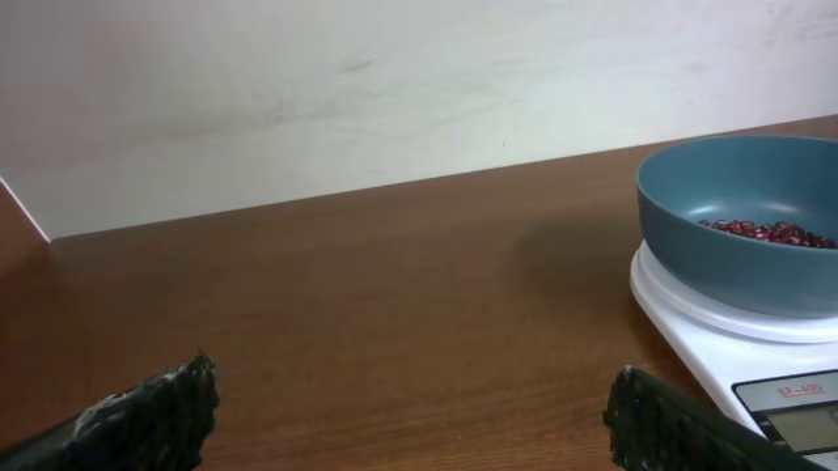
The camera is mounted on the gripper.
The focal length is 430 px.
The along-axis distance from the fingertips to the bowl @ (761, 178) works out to twenty-five centimetres.
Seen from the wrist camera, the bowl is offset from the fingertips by twenty-seven centimetres right.
